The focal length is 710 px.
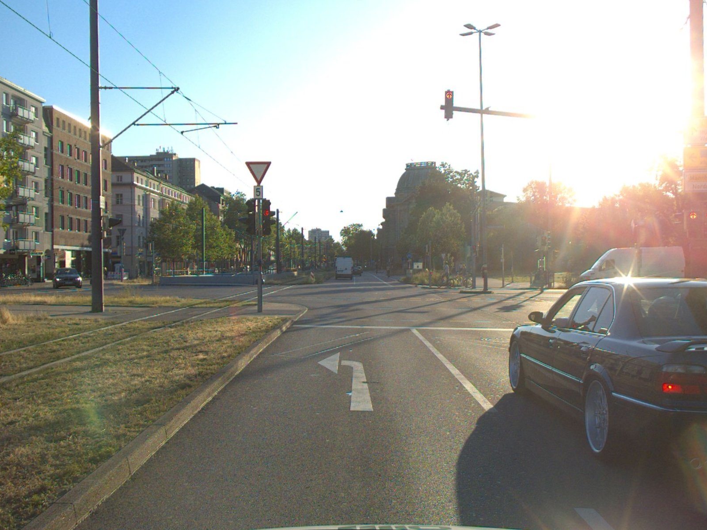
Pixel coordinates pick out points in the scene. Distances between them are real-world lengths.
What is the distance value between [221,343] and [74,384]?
4.34 m

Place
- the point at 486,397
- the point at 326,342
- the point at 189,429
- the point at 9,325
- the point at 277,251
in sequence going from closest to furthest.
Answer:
the point at 189,429, the point at 486,397, the point at 326,342, the point at 9,325, the point at 277,251

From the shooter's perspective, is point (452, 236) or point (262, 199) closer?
point (262, 199)

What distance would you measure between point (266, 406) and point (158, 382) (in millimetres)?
1709

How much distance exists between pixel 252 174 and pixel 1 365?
12523 millimetres

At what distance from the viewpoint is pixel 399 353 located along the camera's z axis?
12515 millimetres

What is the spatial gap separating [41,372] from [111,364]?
1.04 meters

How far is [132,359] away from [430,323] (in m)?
9.80

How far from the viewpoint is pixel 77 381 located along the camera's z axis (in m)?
9.04

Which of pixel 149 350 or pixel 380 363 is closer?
pixel 380 363

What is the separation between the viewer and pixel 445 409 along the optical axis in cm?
760

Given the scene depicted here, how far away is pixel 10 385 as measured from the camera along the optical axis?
9.35m

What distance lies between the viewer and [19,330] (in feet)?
57.0

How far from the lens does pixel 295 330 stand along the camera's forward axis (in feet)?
54.6

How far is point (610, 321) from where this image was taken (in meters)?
6.02

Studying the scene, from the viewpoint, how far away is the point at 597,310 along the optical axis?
21.3 feet

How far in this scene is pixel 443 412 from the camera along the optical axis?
7355mm

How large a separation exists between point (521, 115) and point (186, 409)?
18.0m

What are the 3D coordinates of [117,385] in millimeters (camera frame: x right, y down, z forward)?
(-2763, 1353, 8391)

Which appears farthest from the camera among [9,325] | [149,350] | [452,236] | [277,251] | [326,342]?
[277,251]

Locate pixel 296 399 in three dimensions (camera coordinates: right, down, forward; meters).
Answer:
(-0.65, 1.45, 8.06)

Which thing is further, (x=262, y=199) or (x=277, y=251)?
(x=277, y=251)

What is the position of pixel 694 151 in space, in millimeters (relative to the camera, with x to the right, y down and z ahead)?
(10660, -3386, 22226)
